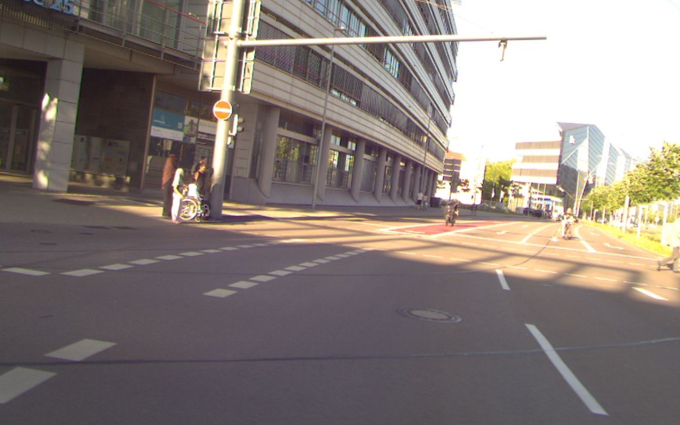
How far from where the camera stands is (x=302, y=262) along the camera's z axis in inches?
390

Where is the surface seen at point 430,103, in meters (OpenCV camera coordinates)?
(9.45, -10.83, 60.30)

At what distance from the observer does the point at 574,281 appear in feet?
39.0

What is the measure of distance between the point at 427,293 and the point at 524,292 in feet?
7.32

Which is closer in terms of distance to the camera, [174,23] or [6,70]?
[174,23]

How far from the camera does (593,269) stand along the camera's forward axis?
14916 mm

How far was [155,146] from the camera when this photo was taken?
2271cm

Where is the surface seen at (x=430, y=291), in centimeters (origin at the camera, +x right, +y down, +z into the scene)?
(132, 109, 853)

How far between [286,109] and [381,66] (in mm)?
10686

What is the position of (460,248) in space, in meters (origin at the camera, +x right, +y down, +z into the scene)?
(3.39, 0.97, 16.50)

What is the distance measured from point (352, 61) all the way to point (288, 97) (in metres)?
7.82

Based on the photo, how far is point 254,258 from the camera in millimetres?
9728

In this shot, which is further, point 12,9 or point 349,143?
point 349,143

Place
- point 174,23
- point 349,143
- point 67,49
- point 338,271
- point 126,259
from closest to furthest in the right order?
point 126,259, point 338,271, point 67,49, point 174,23, point 349,143

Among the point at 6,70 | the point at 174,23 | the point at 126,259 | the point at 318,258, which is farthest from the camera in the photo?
the point at 6,70

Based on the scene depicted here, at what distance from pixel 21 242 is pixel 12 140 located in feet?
54.8

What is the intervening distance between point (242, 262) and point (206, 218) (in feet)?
26.7

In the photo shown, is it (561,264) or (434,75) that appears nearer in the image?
(561,264)

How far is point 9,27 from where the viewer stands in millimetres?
16939

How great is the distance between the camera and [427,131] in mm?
57490

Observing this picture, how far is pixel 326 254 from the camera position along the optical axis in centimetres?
1149

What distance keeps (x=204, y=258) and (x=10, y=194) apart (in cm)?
853

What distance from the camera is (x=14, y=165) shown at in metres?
22.9
